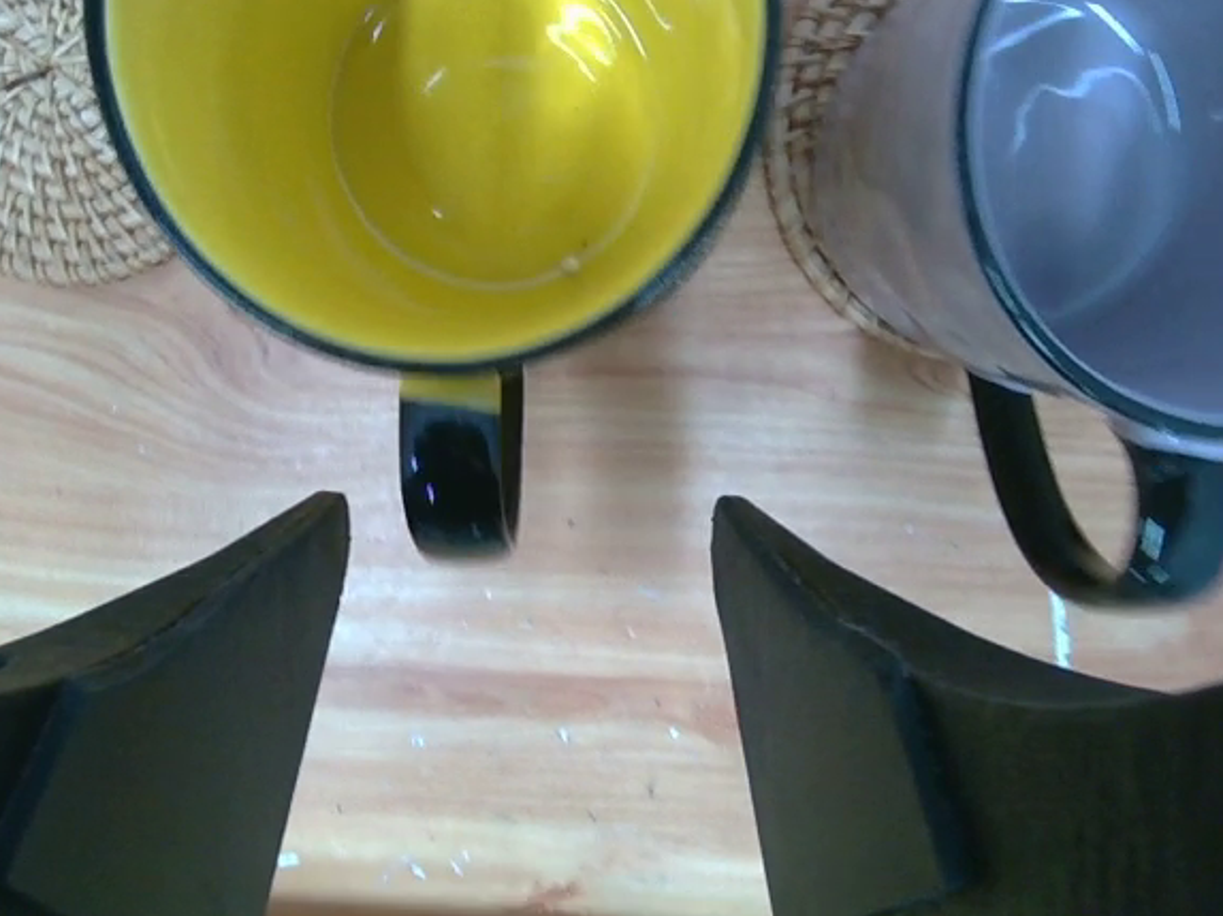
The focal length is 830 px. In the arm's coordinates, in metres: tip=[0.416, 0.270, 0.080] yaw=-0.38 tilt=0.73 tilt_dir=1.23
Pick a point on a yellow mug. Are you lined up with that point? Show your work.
Yellow mug: at (445, 135)
Spot straight below the gripper: (527, 517)
Offset right in the image ≈ -0.021 m
Offset up in the image ≈ 0.074 m
Image right, in the arm's axes = (cos(yaw), sin(yaw)) = (cos(-0.38), sin(-0.38)) = (0.929, -0.371)
Image up, in the arm's axes = (-sin(yaw), cos(yaw)) = (0.371, 0.929)
Move = offset right * image right + offset up * image up = -0.021 * (0.929, -0.371) + 0.074 * (0.371, 0.929) = (0.008, 0.077) m
Goal = tip + move = (0.416, 0.270) + (0.008, 0.077) = (0.424, 0.347) m
Distance to move = sqrt(0.008^2 + 0.077^2) = 0.077 m
Lined up (within 0.02 m)? 0.077 >= 0.02, so no
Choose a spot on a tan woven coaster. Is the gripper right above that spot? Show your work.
Tan woven coaster: at (3, 159)
Spot straight below the gripper: (527, 517)
Offset right in the image ≈ -0.128 m
Offset up in the image ≈ 0.070 m
Image right, in the arm's axes = (cos(yaw), sin(yaw)) = (cos(-0.38), sin(-0.38)) = (0.929, -0.371)
Image up, in the arm's axes = (-sin(yaw), cos(yaw)) = (0.371, 0.929)
Move = offset right * image right + offset up * image up = -0.128 * (0.929, -0.371) + 0.070 * (0.371, 0.929) = (-0.093, 0.113) m
Goal = tip + move = (0.416, 0.270) + (-0.093, 0.113) = (0.323, 0.383) m
Distance to move = sqrt((-0.093)^2 + 0.113^2) = 0.146 m
Lined up (within 0.02 m)? 0.146 >= 0.02, so no
